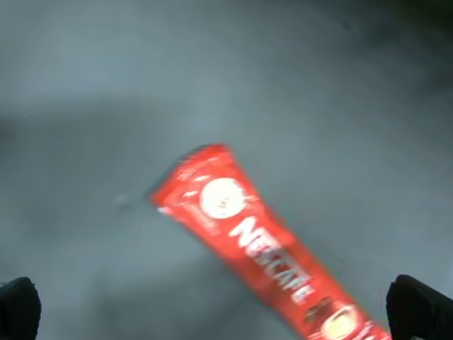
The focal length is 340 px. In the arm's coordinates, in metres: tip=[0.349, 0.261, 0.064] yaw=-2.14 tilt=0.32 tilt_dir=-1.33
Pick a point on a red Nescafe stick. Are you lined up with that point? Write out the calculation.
Red Nescafe stick: pixel (271, 255)
Spot straight below the gripper: (187, 234)
Offset right in the image: about 0.037 m
Offset up in the image: about -0.011 m
Image right, in the arm's axes = (cos(yaw), sin(yaw)) = (cos(-2.14), sin(-2.14)) = (-0.539, -0.842)
Image up, in the arm's axes = (-sin(yaw), cos(yaw)) = (0.842, -0.539)
Move = offset right * image right + offset up * image up = 0.037 * (-0.539, -0.842) + (-0.011) * (0.842, -0.539) = (-0.029, -0.025) m
Target = tip + move = (0.349, 0.261) + (-0.029, -0.025) = (0.320, 0.236) m
Length of the move = sqrt((-0.029)^2 + (-0.025)^2) = 0.038 m
Lined up (within 0.02 m)? 0.038 >= 0.02, so no
